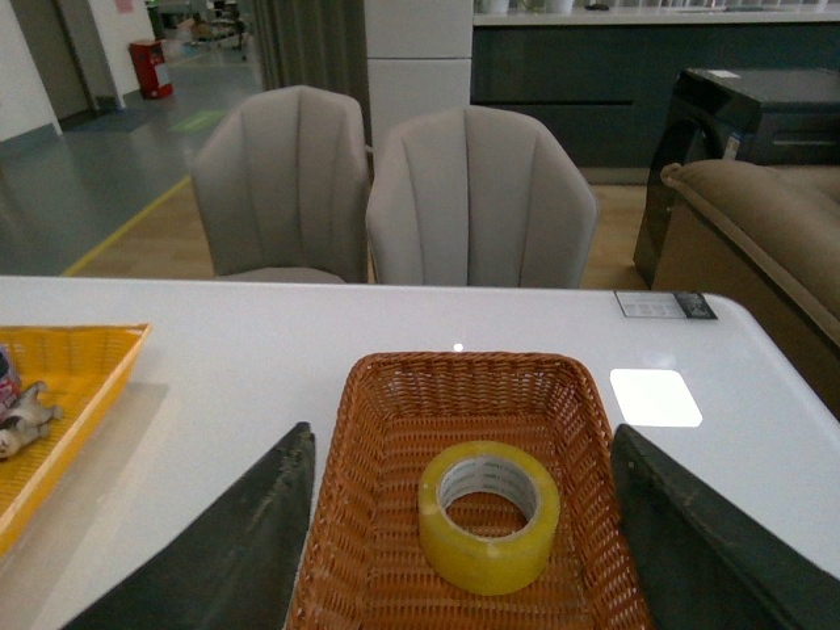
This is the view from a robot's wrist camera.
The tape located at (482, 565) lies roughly 32.2 centimeters from the fingertips.
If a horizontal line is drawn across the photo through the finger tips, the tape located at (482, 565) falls below it.
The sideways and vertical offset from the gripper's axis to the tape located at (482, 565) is 3.7 centimeters to the right and 27.5 centimeters down.
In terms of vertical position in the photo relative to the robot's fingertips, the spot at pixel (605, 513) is further down.
